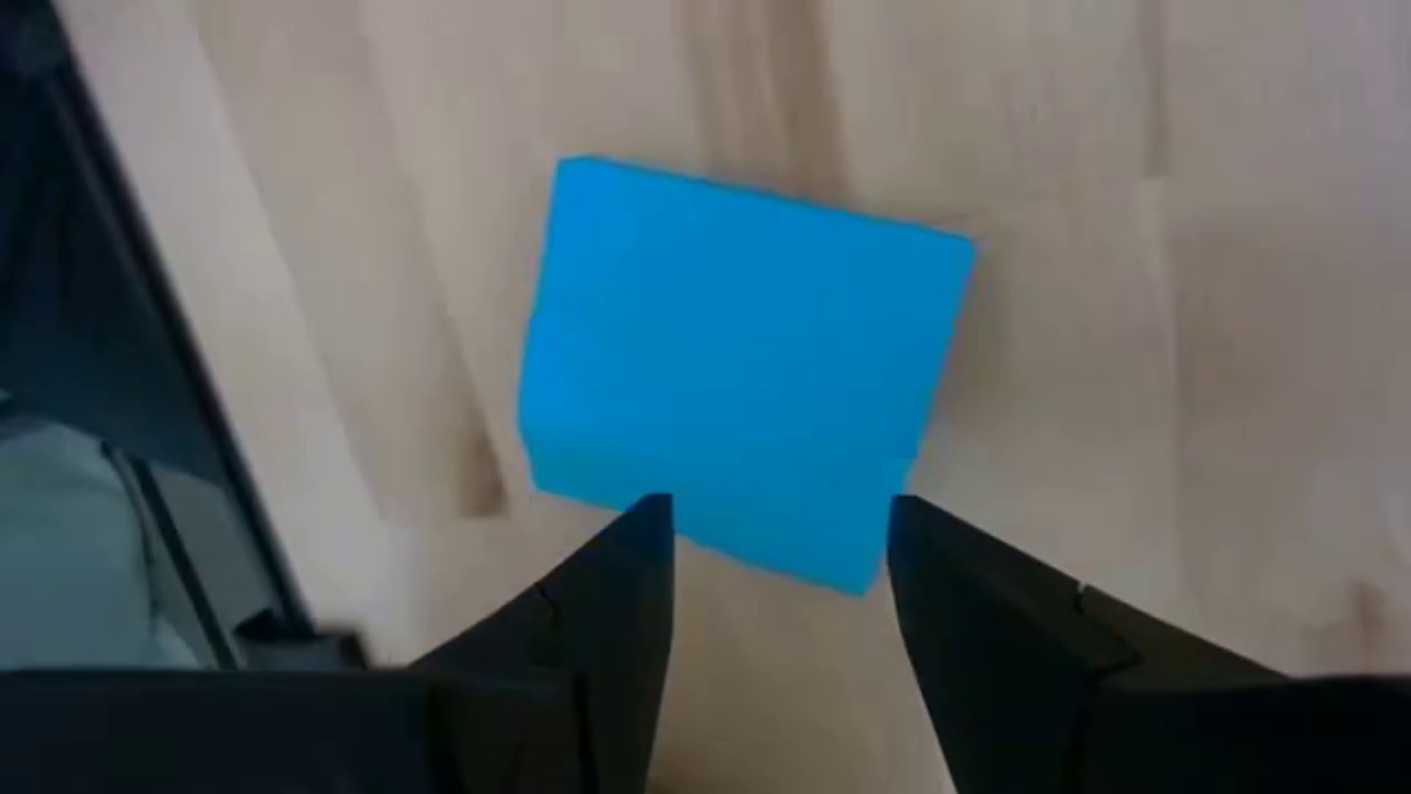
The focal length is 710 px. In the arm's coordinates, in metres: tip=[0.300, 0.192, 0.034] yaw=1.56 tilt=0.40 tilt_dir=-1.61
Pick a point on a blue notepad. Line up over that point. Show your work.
Blue notepad: at (746, 309)
Spot straight below the gripper: (817, 459)
Offset right in the image ≈ -0.014 m
Offset up in the image ≈ 0.027 m
Image right, in the arm's axes = (cos(yaw), sin(yaw)) = (cos(1.56), sin(1.56)) = (0.011, 1.000)
Image up, in the arm's axes = (-sin(yaw), cos(yaw)) = (-1.000, 0.011)
Move = offset right · image right + offset up · image up = -0.014 · (0.011, 1.000) + 0.027 · (-1.000, 0.011) = (-0.027, -0.014) m
Target = tip + move = (0.300, 0.192) + (-0.027, -0.014) = (0.273, 0.178) m
Distance to move = √((-0.027)² + (-0.014)²) = 0.030 m
Lined up to begin with (within 0.02 m)? 0.030 ≥ 0.02, so no
